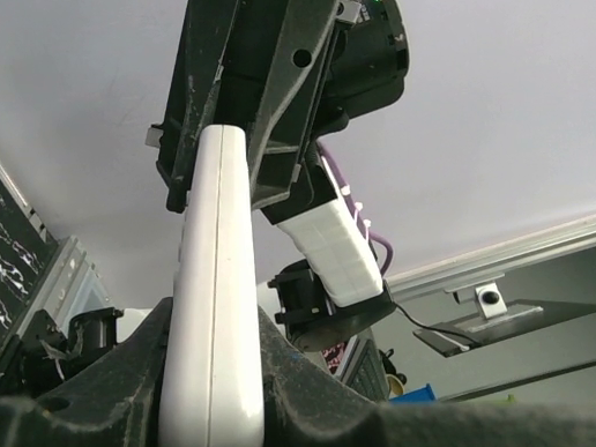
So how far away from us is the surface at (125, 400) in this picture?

6.9 cm.

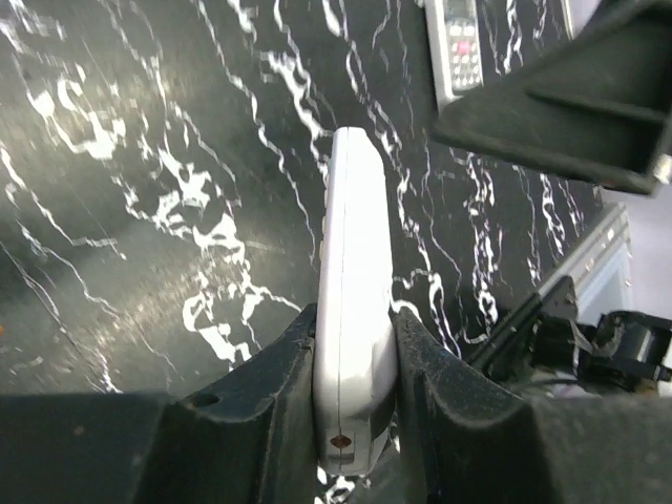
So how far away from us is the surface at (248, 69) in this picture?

29.4 cm.

